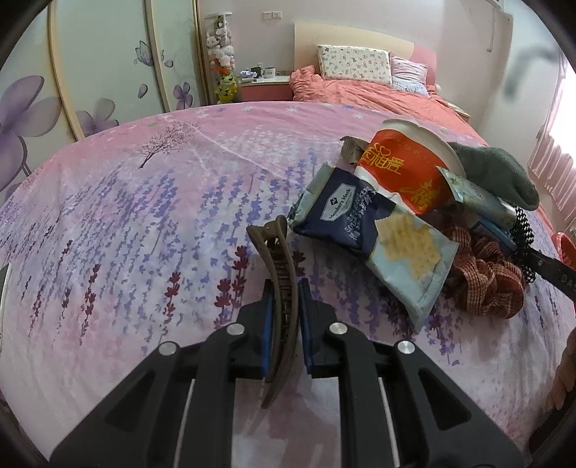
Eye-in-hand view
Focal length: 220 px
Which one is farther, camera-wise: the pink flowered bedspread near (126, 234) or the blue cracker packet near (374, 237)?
pink flowered bedspread
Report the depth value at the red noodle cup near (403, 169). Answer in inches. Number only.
5.7
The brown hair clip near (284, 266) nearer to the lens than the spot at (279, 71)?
Yes.
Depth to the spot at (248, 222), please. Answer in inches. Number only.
6.5
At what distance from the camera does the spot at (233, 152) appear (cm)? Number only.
23.1
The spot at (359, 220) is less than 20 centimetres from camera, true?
Yes.
